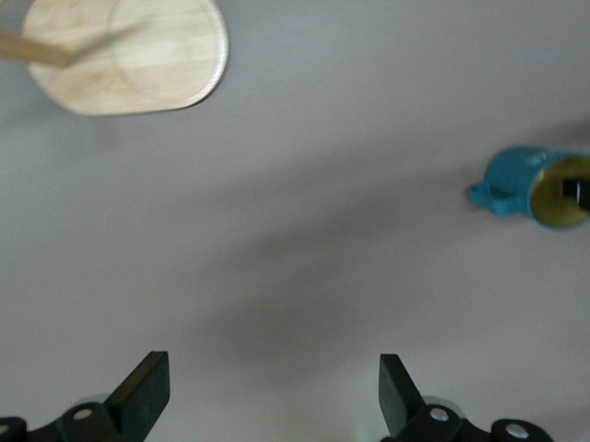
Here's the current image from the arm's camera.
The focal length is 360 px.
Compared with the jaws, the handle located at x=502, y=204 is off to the right.
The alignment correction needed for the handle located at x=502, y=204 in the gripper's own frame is 231 millimetres to the right and 64 millimetres up.
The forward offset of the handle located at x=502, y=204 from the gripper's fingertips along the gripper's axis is 225 millimetres.
